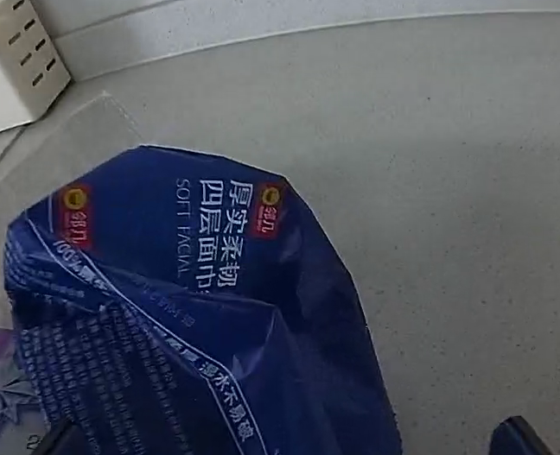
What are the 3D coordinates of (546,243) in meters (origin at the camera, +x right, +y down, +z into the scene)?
(0.117, 0.005, 0.213)

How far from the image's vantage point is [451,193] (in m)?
0.25

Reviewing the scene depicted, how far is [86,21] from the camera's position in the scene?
0.47 meters

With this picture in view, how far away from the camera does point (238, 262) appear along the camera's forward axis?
0.13m

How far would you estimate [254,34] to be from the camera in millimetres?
444

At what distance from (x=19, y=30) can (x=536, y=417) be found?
0.49 metres

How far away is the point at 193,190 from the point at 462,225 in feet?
0.47

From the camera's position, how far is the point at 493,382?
0.576 ft

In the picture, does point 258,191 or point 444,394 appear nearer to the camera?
point 258,191

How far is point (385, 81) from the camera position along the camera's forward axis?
338 millimetres

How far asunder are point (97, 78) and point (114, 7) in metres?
0.07

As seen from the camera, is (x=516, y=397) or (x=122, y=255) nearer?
(x=122, y=255)

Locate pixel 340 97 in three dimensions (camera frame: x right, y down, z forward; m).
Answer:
(0.039, -0.084, 0.337)

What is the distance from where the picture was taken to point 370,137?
0.30m

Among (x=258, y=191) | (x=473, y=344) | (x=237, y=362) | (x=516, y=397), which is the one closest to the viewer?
(x=237, y=362)

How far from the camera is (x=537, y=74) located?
0.31m

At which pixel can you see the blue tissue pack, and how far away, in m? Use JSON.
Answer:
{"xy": [210, 375], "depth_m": 0.115}

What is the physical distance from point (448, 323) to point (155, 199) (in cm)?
12.5
